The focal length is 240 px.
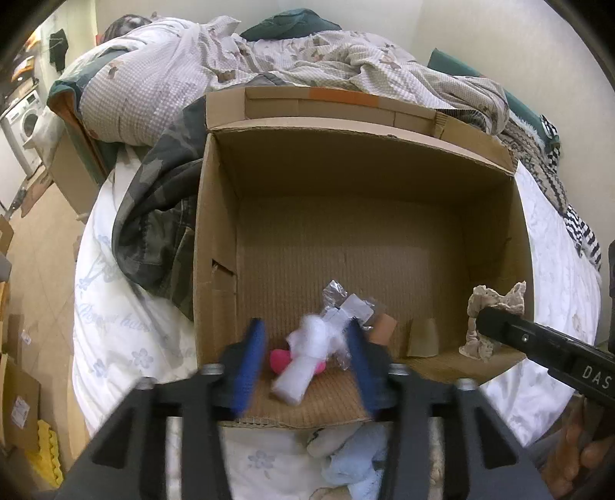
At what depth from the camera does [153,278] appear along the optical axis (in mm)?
200

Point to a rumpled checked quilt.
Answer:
(192,69)

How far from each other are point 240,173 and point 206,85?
0.984 feet

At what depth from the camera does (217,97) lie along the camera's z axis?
14.3cm

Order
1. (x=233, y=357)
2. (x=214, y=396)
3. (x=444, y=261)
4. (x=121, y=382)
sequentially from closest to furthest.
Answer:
(x=214, y=396)
(x=233, y=357)
(x=121, y=382)
(x=444, y=261)

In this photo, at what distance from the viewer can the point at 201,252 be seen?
4.88 inches

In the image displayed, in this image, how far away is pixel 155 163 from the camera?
0.206 meters

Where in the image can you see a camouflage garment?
(154, 215)

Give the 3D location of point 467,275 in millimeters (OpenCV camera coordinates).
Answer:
(204, 17, 247)

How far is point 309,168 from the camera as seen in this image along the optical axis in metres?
0.187

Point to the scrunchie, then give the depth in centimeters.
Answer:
[479,301], 14.1 centimeters

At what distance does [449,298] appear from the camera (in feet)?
0.785

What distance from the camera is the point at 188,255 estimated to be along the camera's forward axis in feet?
0.659

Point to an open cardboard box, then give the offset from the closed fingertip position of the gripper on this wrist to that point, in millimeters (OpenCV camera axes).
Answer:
(215, 215), offset (-60, -66, 20)

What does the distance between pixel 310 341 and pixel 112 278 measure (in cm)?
23.9

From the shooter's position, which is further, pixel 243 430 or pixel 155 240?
pixel 155 240

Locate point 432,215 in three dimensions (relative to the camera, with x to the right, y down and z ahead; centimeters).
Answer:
(15.4, -5.7, 25.4)

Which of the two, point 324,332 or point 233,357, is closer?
point 233,357

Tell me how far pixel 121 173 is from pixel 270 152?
13.33 inches

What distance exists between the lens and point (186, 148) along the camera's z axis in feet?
0.786

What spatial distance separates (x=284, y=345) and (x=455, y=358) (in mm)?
174
